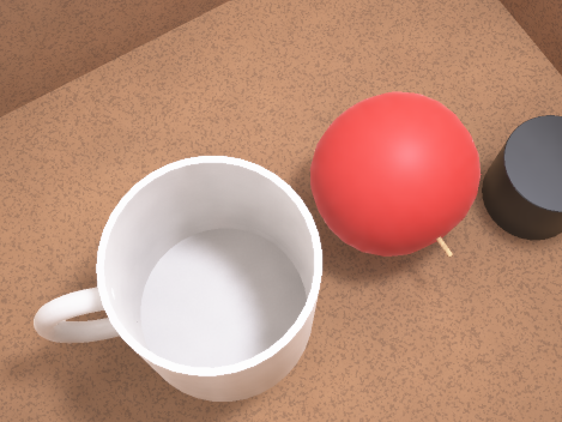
(1) Please give distance of pixel column 501, row 41 from the mug seen at column 203, row 278. Report lengths in mm. Tell me briefly.
Solution: The distance is about 219 millimetres.
(2) Find the real distance, not the image one, between the cylinder seen at column 545, row 178 and pixel column 233, row 403. Report lengths in mm. Tell me briefly.
Solution: Just about 186 millimetres.
(3) What is the true 3D distance from pixel column 254, row 180 to pixel column 82, row 251 in mm? Tell me briefly.
Solution: Close to 127 millimetres.
(4) What's the distance from my viewpoint to the mug seen at column 203, row 278 in mm? Tell me briefly.
Solution: About 418 millimetres.
